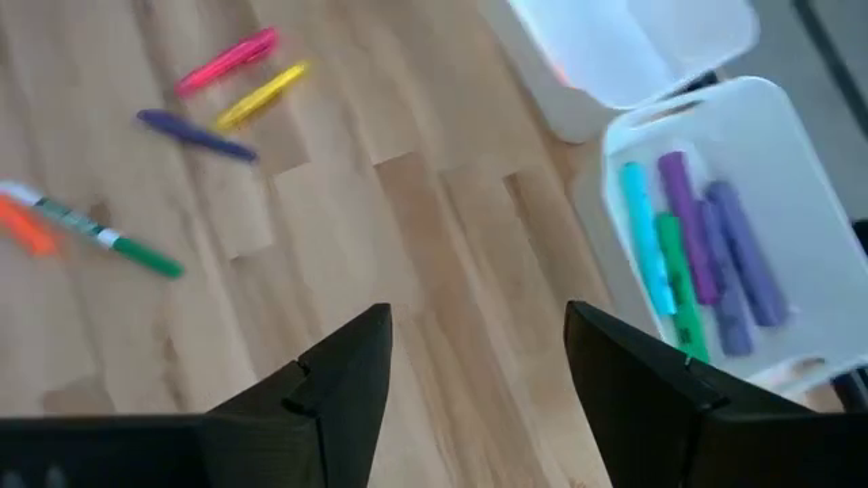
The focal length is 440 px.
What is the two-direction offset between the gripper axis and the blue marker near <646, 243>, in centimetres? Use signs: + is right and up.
[14.4, -5.9]

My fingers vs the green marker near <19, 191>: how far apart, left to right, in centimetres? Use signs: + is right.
-30.4

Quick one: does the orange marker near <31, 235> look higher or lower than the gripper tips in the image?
higher

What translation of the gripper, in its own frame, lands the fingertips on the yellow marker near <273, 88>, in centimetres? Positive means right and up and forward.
[-13.9, 5.0, 25.8]

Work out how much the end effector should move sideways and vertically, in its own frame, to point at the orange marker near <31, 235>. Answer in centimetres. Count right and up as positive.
[-29.1, -4.2]

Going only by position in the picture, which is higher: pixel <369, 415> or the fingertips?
the fingertips

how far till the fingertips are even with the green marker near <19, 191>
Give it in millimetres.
200

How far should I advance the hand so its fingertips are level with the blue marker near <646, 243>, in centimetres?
21.6

